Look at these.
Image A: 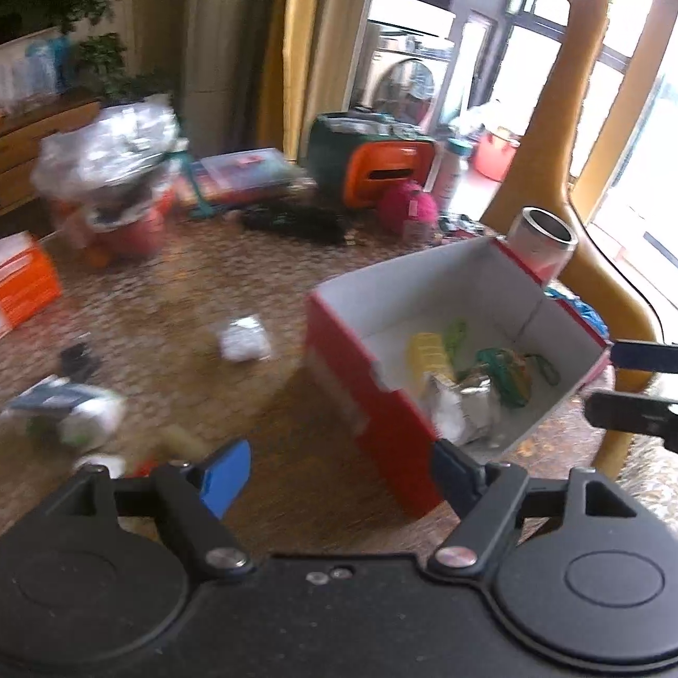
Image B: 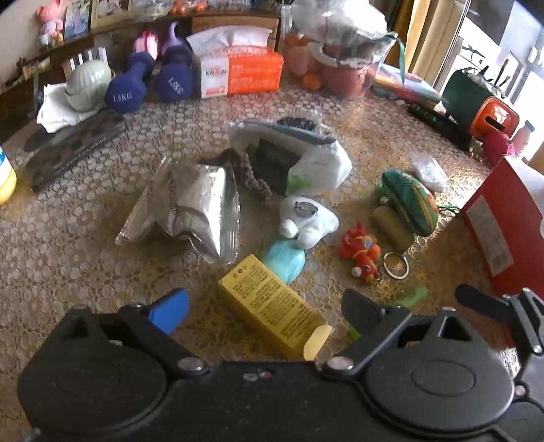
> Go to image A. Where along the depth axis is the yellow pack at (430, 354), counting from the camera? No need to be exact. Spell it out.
forty-two centimetres
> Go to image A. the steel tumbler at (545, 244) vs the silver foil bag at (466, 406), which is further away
the steel tumbler
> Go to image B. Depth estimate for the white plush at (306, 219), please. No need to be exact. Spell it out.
twenty centimetres
